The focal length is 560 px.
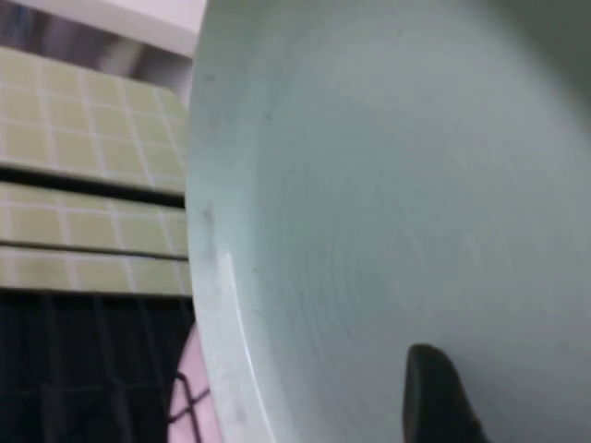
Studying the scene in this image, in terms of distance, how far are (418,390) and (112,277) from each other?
0.311 m

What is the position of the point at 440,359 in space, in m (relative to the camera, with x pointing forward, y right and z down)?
(0.106, 0.028, 0.024)

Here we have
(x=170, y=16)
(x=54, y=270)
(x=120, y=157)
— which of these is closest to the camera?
(x=54, y=270)

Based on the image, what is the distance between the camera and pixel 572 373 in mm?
92

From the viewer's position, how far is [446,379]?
0.323 ft

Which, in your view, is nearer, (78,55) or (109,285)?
(109,285)

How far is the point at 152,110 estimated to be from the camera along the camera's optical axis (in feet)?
1.695

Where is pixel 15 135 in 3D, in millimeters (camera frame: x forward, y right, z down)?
(414, -204, -72)

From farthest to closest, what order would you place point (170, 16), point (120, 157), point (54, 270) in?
point (170, 16)
point (120, 157)
point (54, 270)

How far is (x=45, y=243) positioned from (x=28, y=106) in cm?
13.8

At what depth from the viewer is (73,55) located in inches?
26.60

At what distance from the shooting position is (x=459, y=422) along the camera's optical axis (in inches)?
3.40

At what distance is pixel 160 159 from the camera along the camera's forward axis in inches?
18.72

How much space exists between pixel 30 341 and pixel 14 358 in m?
0.014

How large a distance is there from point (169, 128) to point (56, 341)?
0.246 m

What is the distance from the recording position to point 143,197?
1.428 feet

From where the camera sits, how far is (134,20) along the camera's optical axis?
62.8cm

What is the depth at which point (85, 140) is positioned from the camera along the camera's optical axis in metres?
0.447

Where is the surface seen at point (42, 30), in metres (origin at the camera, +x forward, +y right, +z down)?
(0.640, -0.285, -0.230)

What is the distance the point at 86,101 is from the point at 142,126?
49 millimetres

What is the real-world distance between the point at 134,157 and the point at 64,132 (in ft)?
0.181

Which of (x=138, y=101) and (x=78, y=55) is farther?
(x=78, y=55)

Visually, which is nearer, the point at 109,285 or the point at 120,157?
the point at 109,285
